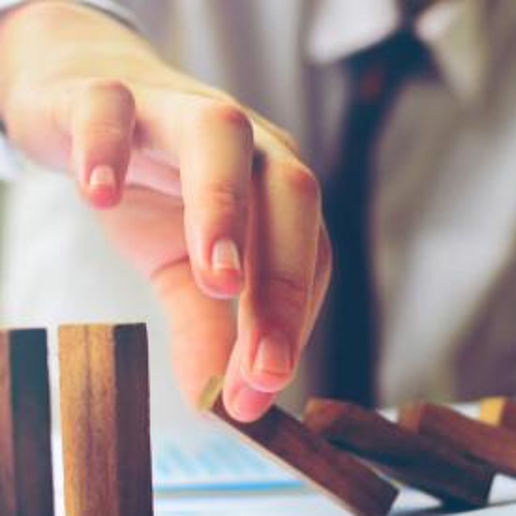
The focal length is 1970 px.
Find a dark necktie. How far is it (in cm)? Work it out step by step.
Location: (357, 216)
Opposite edges: (338, 396), (379, 44)
Size in pixels = √((379 - 338)² + (396 - 44)²) = 354 px
True size ≈ 25.2 cm
Distance from the camera = focal length · true size / size in pixels = 1970 · 25.2 / 354 = 140.2 cm
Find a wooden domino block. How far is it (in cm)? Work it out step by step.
Location: (312, 460)
Opposite edges: (205, 393), (391, 507)
Size in pixels = √((391 - 205)² + (507 - 393)²) = 218 px
True size ≈ 7.7 cm
Distance from the camera = focal length · true size / size in pixels = 1970 · 7.7 / 218 = 69.6 cm
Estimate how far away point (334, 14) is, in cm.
138.2
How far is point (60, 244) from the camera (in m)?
1.442
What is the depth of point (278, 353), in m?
0.619
